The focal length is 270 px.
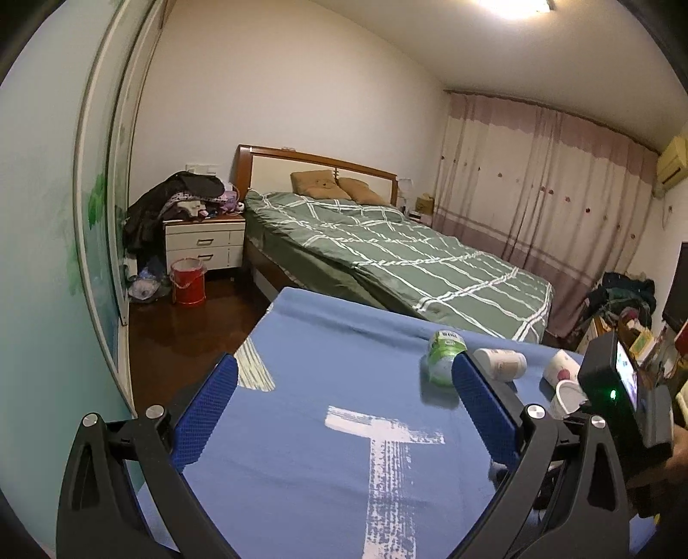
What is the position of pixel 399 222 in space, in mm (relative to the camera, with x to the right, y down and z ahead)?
(564, -595, 2457)

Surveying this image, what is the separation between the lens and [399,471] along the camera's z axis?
0.180 m

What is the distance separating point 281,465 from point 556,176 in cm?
329.9

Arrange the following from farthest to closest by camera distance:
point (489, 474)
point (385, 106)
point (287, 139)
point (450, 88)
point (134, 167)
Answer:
point (450, 88) → point (385, 106) → point (287, 139) → point (134, 167) → point (489, 474)

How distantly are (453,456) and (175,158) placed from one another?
220.7cm

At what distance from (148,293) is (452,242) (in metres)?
2.385

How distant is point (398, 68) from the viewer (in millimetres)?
2235

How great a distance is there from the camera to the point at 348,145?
240.4 cm

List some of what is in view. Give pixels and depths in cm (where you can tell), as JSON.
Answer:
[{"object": "nightstand", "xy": [204, 245], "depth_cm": 160.1}, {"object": "green-label bottle", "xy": [443, 357], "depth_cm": 28.2}, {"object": "green quilt", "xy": [387, 254]}, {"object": "red bucket", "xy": [187, 282], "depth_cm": 142.8}]

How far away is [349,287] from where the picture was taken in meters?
1.060

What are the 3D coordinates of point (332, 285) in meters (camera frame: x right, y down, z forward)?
(-0.037, 0.006, 1.132)

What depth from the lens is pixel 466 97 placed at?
2.578 m

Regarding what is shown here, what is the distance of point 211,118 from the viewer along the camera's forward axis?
156.0cm

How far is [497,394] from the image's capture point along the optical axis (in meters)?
0.073

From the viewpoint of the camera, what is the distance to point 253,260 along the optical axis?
1731mm

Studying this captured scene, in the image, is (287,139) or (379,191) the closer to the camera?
(287,139)

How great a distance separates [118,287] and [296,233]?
1.071m

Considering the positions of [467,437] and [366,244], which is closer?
[467,437]
